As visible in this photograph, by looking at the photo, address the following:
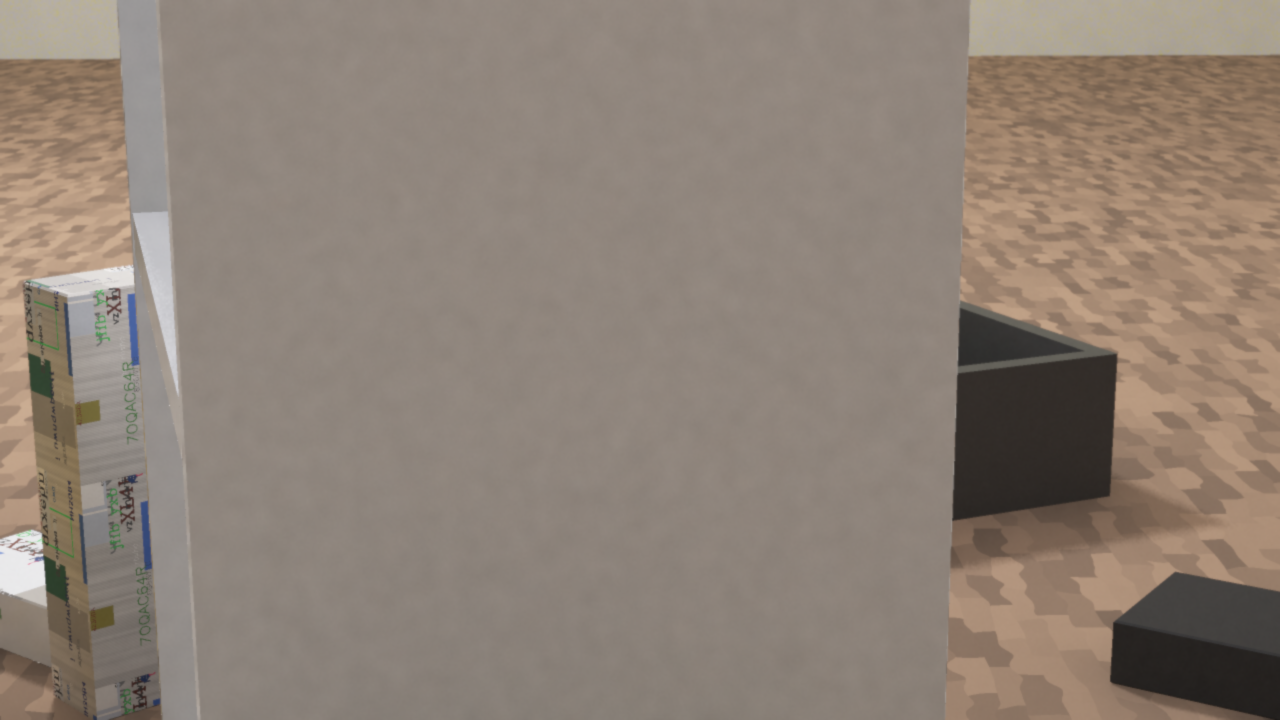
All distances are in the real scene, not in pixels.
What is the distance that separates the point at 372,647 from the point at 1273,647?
1.456 ft

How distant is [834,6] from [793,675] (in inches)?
6.06

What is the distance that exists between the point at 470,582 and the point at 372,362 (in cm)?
5.5

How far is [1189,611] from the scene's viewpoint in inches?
31.85

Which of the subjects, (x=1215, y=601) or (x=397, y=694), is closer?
(x=397, y=694)

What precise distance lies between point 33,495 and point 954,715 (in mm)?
515

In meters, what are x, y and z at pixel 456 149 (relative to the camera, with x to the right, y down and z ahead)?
(-0.038, -0.044, 0.426)

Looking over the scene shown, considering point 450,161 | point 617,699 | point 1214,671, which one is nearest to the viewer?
point 450,161

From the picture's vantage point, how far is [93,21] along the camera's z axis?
338.7 cm

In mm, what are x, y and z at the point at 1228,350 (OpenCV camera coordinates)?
(390, -6, 1354)

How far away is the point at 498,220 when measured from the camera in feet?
1.417

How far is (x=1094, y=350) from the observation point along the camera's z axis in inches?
40.66

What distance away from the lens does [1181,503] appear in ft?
3.385

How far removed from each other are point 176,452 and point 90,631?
98 mm

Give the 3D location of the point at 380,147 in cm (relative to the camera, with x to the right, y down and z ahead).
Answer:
(-5.4, -4.4, 42.1)

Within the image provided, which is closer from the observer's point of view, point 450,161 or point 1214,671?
point 450,161

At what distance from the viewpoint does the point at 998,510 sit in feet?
3.333

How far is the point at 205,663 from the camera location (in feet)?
1.432

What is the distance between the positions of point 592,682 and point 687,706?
24 mm

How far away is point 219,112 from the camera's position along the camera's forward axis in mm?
411

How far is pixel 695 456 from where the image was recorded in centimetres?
45.7

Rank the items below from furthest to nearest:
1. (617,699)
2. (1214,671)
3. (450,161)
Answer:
(1214,671) > (617,699) > (450,161)
